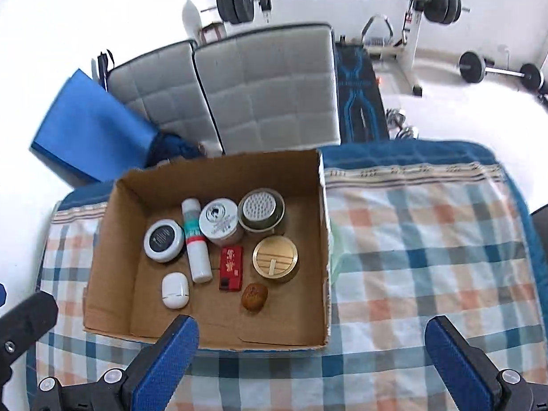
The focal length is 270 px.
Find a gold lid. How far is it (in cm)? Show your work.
Location: (274, 255)
Opposite edges: (253, 253), (297, 261)
Size in the image = sqrt((297 - 253)^2 + (261 - 253)^2) = 45 px
Actual size ≈ 6.5 cm
Depth = focal length * actual size / size in the image = 270 * 6.5 / 45 = 39.0 cm
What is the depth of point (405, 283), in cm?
38.4
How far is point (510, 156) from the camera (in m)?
1.370
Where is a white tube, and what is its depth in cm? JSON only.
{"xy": [198, 255], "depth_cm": 39.4}
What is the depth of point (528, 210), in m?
0.382
